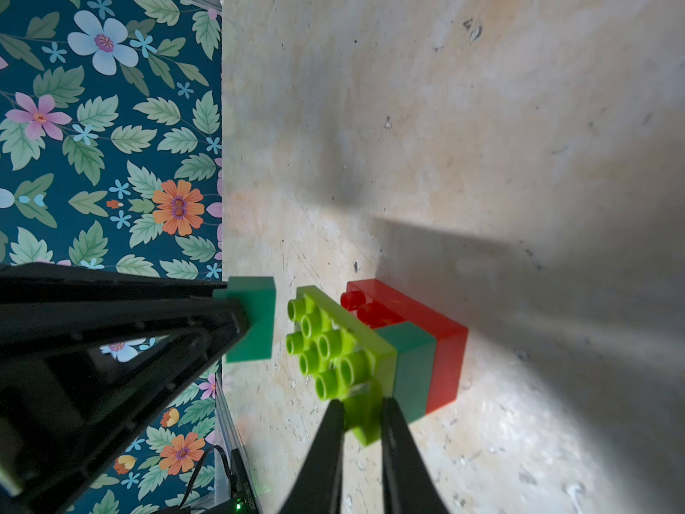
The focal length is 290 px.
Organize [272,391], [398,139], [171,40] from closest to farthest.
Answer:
[398,139] → [272,391] → [171,40]

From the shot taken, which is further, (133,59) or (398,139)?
(133,59)

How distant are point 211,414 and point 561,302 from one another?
0.808m

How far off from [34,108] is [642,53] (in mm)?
745

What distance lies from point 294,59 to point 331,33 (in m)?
0.057

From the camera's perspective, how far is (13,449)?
0.289 ft

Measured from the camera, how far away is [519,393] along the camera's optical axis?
0.303ft

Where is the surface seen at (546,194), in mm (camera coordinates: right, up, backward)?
(61, 17, -83)

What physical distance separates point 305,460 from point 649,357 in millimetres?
84

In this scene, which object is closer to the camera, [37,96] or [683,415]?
[683,415]

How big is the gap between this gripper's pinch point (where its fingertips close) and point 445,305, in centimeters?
5.0

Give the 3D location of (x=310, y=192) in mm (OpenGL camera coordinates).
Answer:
(-22, 45, -210)

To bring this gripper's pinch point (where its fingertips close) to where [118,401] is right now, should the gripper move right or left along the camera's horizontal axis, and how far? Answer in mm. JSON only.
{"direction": "left", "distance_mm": 81}

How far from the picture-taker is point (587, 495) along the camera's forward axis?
79 millimetres

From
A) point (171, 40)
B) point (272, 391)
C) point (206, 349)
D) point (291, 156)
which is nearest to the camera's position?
point (206, 349)

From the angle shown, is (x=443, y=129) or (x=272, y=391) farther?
(x=272, y=391)

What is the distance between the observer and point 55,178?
52.3 cm

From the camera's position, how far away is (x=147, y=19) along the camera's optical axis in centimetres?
53.6

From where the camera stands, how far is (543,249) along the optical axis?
0.276 ft

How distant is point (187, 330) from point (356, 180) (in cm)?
10.7

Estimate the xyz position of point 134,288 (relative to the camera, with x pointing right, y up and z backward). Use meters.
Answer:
(-0.075, -0.010, -0.108)

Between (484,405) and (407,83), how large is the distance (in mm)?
127

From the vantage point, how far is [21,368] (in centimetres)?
9.0

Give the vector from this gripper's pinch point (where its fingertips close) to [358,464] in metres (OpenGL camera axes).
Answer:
(0.005, -0.067, -0.077)

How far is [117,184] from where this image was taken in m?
0.563

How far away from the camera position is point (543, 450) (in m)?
0.087

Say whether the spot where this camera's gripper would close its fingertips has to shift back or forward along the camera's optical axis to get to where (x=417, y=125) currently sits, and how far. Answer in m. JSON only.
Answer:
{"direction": "forward", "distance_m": 0.026}
